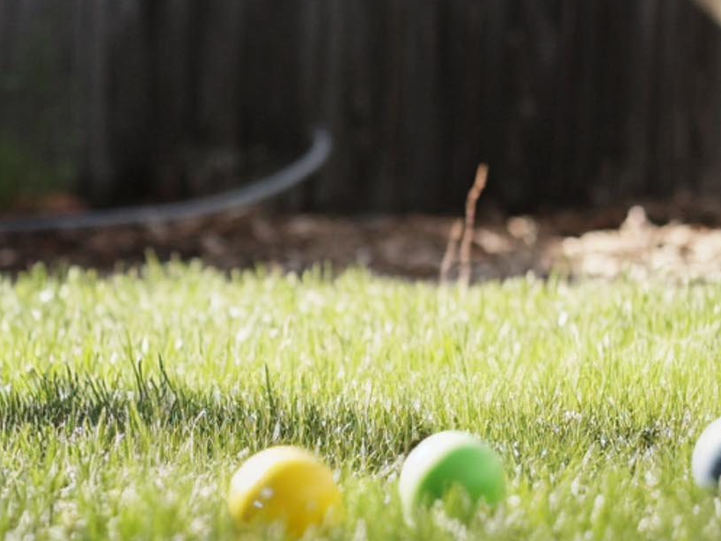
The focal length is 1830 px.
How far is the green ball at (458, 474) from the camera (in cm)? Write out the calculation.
Endpoints: (398, 478), (506, 478)
Actual size ≈ 15.6 cm
Size in pixels = 506 − 398 = 108 px
Depth = focal length × actual size ÷ size in pixels = 1830 × 15.6 ÷ 108 = 264.3 cm
